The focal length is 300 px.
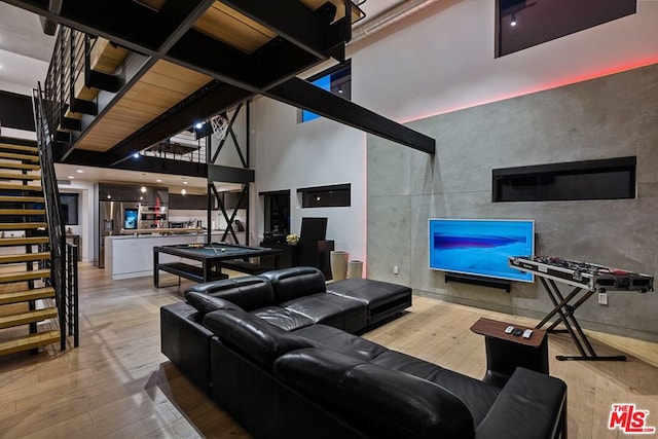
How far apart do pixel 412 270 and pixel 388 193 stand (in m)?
1.49

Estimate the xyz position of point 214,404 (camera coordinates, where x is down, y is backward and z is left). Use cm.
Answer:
(137, -225, 85)

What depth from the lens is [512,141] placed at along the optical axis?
14.4 ft

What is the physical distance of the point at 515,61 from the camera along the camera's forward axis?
4.50 meters

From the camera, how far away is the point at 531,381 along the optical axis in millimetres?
1462

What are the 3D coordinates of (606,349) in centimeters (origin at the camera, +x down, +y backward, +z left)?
(139, -328, -298)

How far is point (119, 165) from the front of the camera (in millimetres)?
6359

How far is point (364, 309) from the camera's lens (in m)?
3.49

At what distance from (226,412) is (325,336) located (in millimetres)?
879

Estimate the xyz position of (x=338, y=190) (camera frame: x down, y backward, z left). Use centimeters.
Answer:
(-67, -709, -23)

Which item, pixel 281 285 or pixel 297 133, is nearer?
pixel 281 285

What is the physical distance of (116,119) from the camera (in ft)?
12.9

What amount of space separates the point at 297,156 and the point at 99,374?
6.19 metres

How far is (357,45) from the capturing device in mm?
6492

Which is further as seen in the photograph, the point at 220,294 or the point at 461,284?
the point at 461,284

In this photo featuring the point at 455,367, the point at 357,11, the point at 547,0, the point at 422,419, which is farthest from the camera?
the point at 547,0

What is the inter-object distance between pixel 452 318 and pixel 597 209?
88.0 inches

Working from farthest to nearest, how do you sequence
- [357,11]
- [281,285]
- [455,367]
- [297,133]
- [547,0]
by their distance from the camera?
[297,133], [547,0], [281,285], [455,367], [357,11]

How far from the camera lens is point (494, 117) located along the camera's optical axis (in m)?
4.54

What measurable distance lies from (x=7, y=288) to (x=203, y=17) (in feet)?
19.4

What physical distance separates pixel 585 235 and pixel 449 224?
66.0 inches

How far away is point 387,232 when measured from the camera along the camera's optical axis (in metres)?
5.79

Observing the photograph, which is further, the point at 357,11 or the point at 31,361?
the point at 31,361
